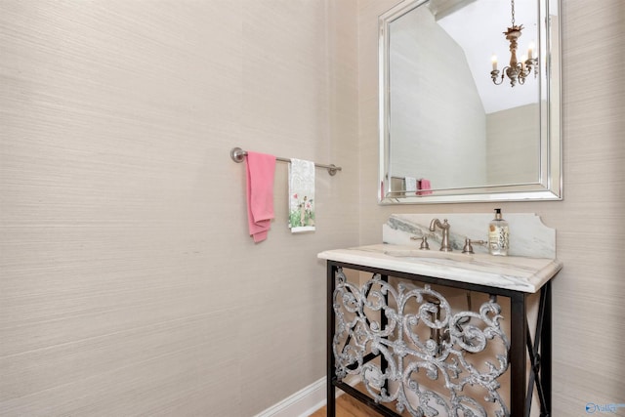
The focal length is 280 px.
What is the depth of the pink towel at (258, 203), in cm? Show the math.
Edge pixels: (260, 152), (257, 243)
Real size ≈ 38.7 cm
Size in the image = √((260 - 257)² + (243 - 152)²) = 91 px
Depth = focal length × real size / size in the image = 280 × 38.7 / 91 = 119.1 cm
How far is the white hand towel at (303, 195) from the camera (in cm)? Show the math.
Edge pixels: (302, 159), (301, 232)
Real size ≈ 35.6 cm
Size in the image = √((302 - 301)² + (232 - 159)²) = 73 px
Depth = focal length × real size / size in the image = 280 × 35.6 / 73 = 136.5 cm
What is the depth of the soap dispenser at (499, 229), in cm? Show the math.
Edge pixels: (498, 208), (498, 255)
Real size ≈ 18.7 cm
Size in the image = 255 - 208 = 47 px
Depth = focal length × real size / size in the image = 280 × 18.7 / 47 = 111.4 cm
